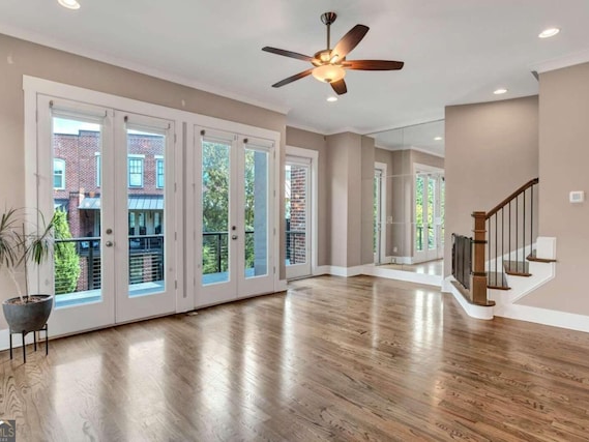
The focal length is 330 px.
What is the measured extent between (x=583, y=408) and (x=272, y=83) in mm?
4549

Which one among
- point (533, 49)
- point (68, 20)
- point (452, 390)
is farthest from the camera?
point (533, 49)

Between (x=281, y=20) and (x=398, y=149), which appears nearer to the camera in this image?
(x=281, y=20)

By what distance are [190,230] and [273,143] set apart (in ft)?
6.88

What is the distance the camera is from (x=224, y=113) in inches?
193

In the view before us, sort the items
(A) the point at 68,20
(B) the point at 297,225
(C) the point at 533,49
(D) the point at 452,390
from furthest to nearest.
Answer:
(B) the point at 297,225
(C) the point at 533,49
(A) the point at 68,20
(D) the point at 452,390

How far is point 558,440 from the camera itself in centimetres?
202

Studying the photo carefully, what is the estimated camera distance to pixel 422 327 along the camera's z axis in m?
3.97

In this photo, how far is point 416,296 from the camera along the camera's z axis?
551 centimetres

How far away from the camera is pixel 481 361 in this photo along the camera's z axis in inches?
121

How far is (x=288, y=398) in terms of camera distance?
7.83 ft

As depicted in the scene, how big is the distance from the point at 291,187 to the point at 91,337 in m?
4.55

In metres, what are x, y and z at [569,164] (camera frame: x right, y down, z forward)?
(3.18, -0.66, 4.00)

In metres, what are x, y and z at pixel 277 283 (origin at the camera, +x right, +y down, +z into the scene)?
(-0.30, 1.07, 5.73)

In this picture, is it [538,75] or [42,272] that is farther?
[538,75]

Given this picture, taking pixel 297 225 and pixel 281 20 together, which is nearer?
pixel 281 20

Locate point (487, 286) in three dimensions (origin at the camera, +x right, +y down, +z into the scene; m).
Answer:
(2.49, 0.85, 4.44)

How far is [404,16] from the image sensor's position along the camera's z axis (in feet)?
10.0

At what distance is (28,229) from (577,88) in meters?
6.17

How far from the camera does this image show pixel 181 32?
330cm

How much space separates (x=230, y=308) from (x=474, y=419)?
3.22 metres

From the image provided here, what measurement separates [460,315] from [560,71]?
10.4 feet

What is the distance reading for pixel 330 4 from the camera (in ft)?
9.34
